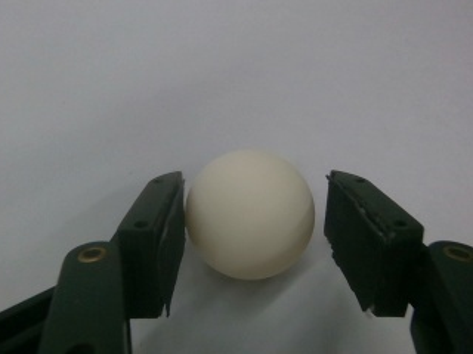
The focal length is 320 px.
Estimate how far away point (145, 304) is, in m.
0.069
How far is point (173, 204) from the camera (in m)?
0.081
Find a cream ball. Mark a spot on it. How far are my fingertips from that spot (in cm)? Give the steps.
Where the fingertips would meet: at (252, 198), depth ≈ 11.4 cm
Cream ball: at (249, 214), depth ≈ 7.6 cm
Ahead = object depth - fingertip depth = 7.6 - 11.4 = -3.8 cm
Right of the fingertips ≈ -0.4 cm
Down from the fingertips ≈ 0.1 cm
Distance = √(ahead² + right² + down²) = √((-3.8)² + (-0.4)² + 0.1²) = 3.8 cm
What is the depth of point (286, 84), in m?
0.159
